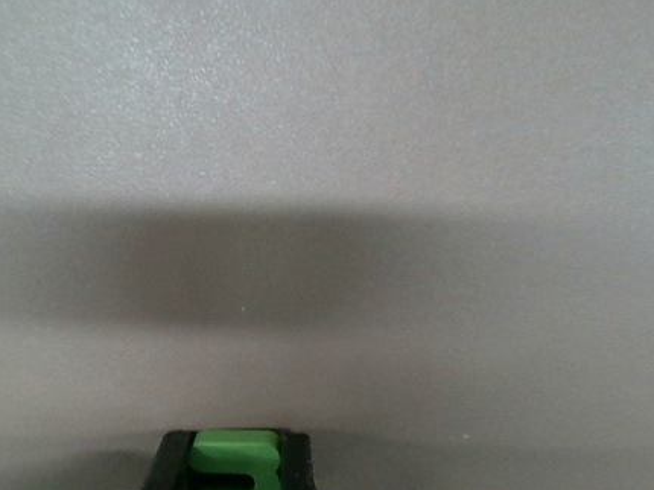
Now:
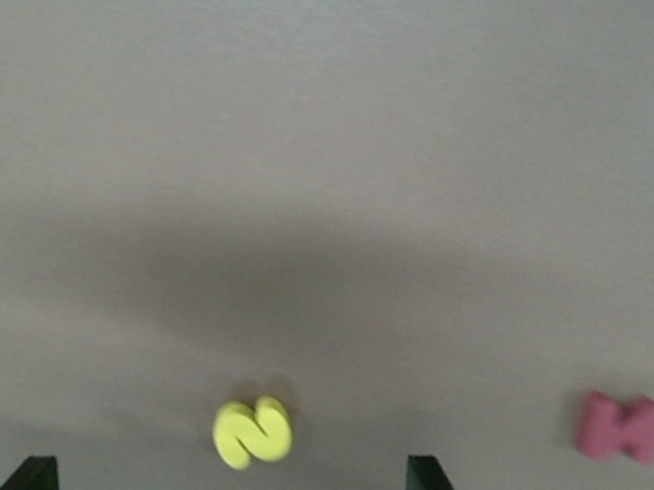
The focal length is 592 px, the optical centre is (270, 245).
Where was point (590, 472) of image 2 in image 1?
out of view
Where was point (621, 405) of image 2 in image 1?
out of view
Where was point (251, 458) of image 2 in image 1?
out of view
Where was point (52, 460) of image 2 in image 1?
on the gripper
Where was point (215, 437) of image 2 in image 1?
out of view
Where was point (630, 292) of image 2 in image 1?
out of view
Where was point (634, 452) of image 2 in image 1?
out of view
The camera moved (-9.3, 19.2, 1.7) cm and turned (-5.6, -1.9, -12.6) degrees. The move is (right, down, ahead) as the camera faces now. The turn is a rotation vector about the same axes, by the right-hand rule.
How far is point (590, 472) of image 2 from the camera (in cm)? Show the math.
Same point in image 1: out of view, so can't triangulate
Depth by eye ≈ 20.3 cm
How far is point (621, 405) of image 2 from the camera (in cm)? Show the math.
Same point in image 1: out of view, so can't triangulate
Depth by eye ≈ 19.7 cm
